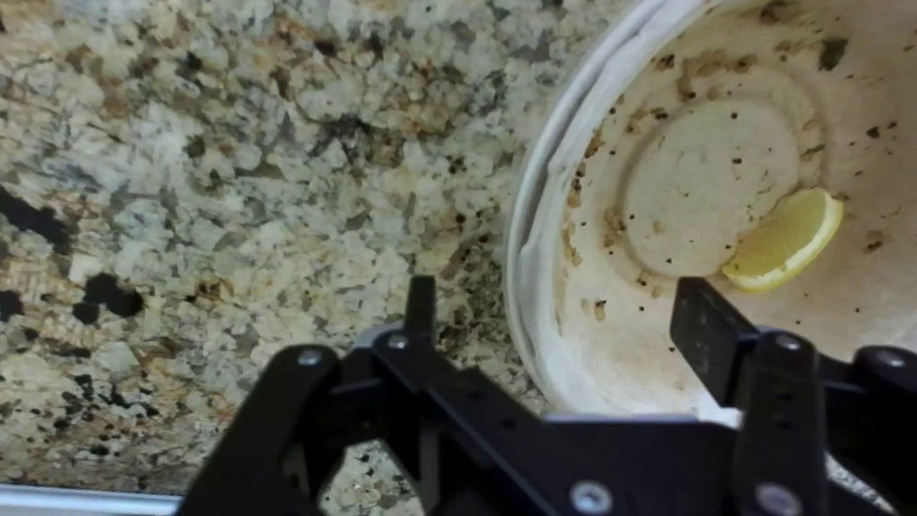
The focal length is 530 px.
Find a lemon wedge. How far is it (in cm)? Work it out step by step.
Pixel: (784, 240)
Opposite edges: (763, 219), (808, 264)
Size in pixels = sqrt((808 - 763)**2 + (264 - 219)**2) = 64 px
True size ~ 2.6 cm
Depth = focal length * true size / size in pixels = 530 * 2.6 / 64 = 21.5 cm
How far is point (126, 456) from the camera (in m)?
0.259
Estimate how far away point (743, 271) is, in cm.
23.9
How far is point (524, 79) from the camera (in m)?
0.209
